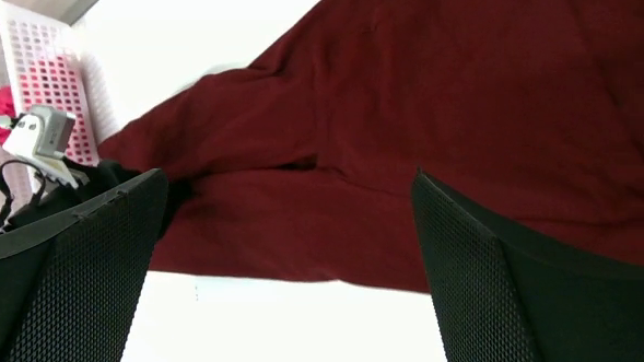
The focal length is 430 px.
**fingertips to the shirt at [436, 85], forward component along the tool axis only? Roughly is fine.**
about 13 centimetres

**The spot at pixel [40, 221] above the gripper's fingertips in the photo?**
no

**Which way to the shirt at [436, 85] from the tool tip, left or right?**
right

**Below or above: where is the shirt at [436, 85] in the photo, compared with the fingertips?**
above

